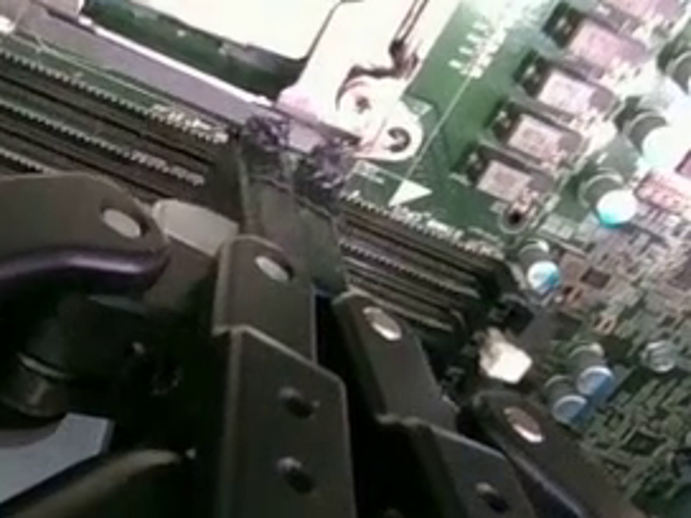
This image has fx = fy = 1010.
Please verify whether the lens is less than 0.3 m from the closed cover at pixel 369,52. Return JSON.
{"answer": true}

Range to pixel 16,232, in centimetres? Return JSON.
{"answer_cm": 10}

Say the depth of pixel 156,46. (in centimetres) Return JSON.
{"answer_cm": 19}

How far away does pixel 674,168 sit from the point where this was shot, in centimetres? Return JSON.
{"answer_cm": 22}

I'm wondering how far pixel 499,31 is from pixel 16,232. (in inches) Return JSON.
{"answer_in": 5}

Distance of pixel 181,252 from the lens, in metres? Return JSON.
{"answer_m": 0.12}

